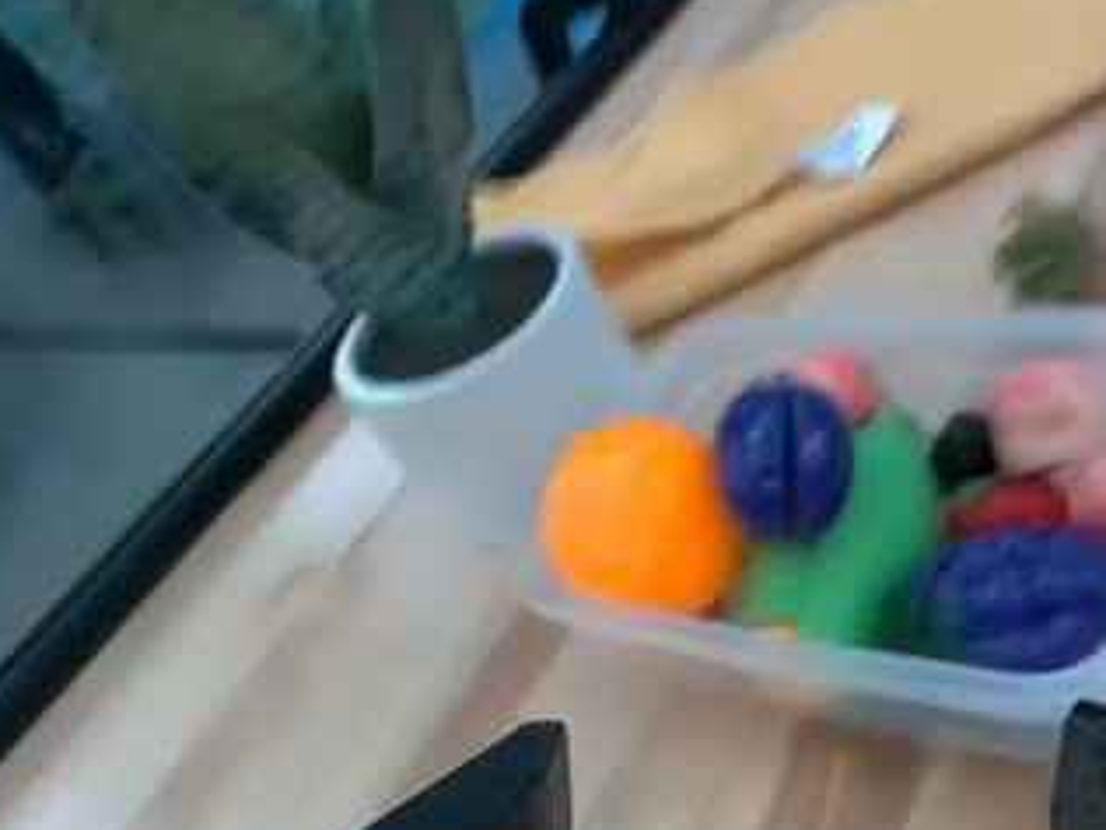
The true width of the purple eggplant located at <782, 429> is 3.2 centimetres.
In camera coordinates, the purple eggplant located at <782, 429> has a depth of 26.7 centimetres.
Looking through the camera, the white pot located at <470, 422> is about 36.5 centimetres away.
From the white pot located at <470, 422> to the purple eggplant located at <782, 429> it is 13.6 centimetres.
